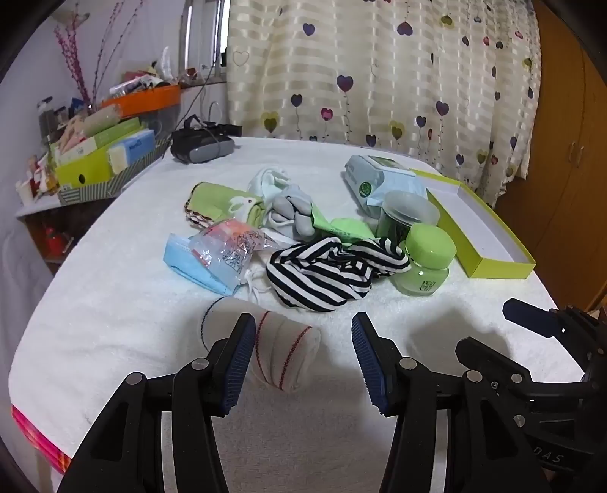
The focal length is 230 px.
(1) Given point x=466, y=138 and point x=451, y=186, return the one farther from the camera.
A) point x=451, y=186 B) point x=466, y=138
Solution: B
(2) In this picture, how far from the camera is point x=357, y=221?
A) 296 millimetres B) 833 millimetres C) 497 millimetres
Solution: A
(3) What distance separates point x=150, y=264 from the camera?
A) 364 millimetres B) 219 millimetres
Solution: B
(4) what depth is point x=344, y=334 at
A) 182 millimetres B) 309 millimetres C) 108 millimetres
Solution: A
(5) What's the z-distance of point x=258, y=175 from the camera?
A) 283 millimetres B) 161 millimetres
Solution: A
(6) Estimate the camera's range to point x=501, y=293.
A) 389 millimetres B) 131 millimetres C) 668 millimetres D) 226 millimetres
Solution: D
